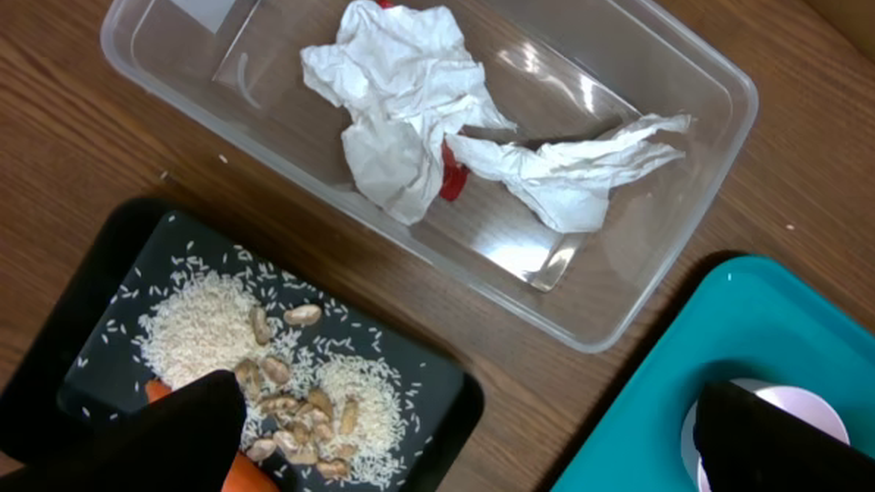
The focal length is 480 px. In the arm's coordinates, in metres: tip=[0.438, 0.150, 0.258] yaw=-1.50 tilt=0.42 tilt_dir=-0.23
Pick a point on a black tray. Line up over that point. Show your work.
Black tray: pixel (80, 366)
Where the gripper would land: (424, 258)
Offset right in the image ≈ -0.238 m
Offset up in the image ≈ -0.078 m
Image right, in the arm's axes = (cos(yaw), sin(yaw)) = (cos(-1.50), sin(-1.50)) = (0.071, -0.997)
Image up, in the arm's axes = (-sin(yaw), cos(yaw)) = (0.997, 0.071)
Move = offset right · image right + offset up · image up = -0.238 · (0.071, -0.997) + (-0.078) · (0.997, 0.071) = (-0.095, 0.232) m
Goal = tip + move = (0.438, 0.150) + (-0.095, 0.232) = (0.343, 0.382) m
Length of the move = √((-0.095)² + 0.232²) = 0.251 m
Lined up to begin with (within 0.02 m)? 0.251 ≥ 0.02, so no
